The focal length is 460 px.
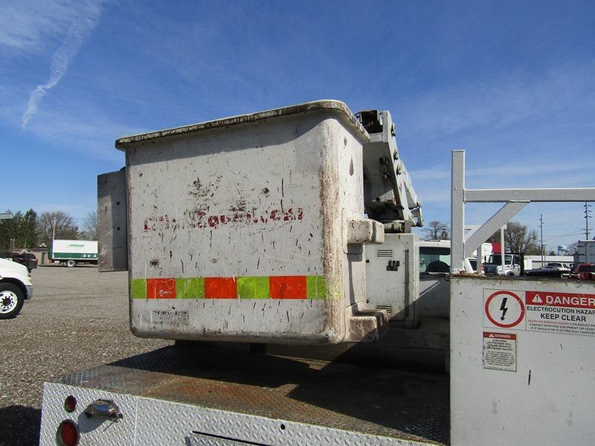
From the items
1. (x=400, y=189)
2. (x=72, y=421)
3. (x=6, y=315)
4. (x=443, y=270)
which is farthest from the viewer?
(x=6, y=315)

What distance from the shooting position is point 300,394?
7.69 ft

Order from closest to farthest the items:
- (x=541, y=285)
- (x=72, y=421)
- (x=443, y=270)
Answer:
1. (x=541, y=285)
2. (x=72, y=421)
3. (x=443, y=270)

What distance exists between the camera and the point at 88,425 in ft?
7.58

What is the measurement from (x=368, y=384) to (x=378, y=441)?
81 cm

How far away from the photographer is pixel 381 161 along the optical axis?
10.4ft

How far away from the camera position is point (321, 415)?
6.56 feet

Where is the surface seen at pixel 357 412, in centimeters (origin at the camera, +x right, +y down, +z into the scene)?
(27, 85, 205)

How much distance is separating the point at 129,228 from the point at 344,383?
4.90ft

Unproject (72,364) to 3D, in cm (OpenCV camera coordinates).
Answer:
(-320, 202, 653)

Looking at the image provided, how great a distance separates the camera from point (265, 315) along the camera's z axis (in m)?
2.23

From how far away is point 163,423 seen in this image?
214 cm

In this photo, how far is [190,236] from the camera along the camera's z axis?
2.41 m

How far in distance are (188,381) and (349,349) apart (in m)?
1.03

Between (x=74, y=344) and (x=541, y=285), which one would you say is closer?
(x=541, y=285)

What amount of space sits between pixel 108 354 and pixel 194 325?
18.3 ft

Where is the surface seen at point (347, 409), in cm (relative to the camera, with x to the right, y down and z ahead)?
(23, 85, 209)

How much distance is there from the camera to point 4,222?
73.7 meters

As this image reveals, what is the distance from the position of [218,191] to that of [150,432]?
120cm

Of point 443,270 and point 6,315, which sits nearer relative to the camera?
point 443,270

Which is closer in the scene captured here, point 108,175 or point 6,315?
point 108,175

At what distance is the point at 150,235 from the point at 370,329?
1.29 m

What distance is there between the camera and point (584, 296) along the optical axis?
1.54m
